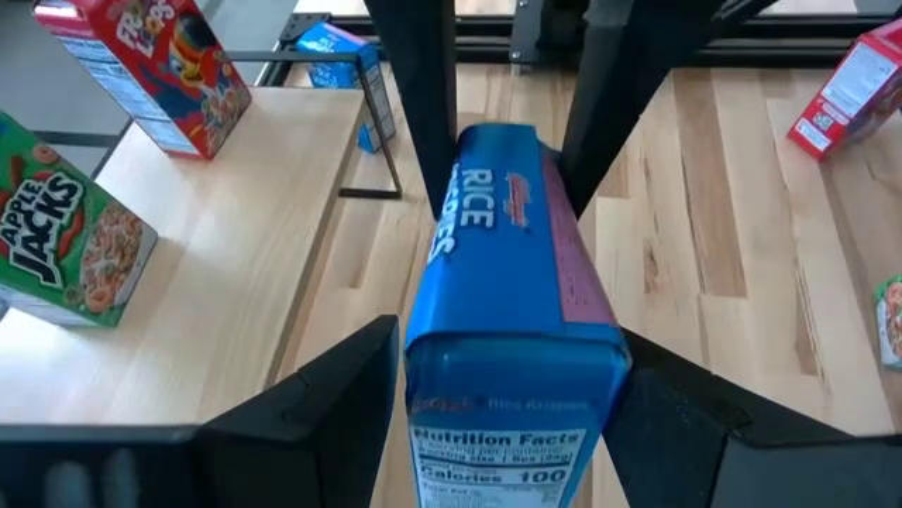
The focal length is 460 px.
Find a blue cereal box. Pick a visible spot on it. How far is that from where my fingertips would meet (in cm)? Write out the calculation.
Where the fingertips would meet: pixel (496, 338), depth ≈ 11.0 cm
Blue cereal box: pixel (517, 357), depth ≈ 7.8 cm
Forward = object depth − fingertip depth = 7.8 − 11.0 = -3.2 cm
Right of the fingertips ≈ 0.1 cm
Down from the fingertips ≈ -0.2 cm
Total distance = √(forward² + right² + down²) = √((-3.2)² + 0.1² + (-0.2)²) = 3.2 cm
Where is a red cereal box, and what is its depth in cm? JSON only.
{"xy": [856, 100], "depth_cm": 40.8}
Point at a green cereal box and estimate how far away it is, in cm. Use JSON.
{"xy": [76, 242], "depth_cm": 26.1}
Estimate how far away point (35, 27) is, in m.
2.346
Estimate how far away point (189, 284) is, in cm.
30.0
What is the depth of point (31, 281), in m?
0.238
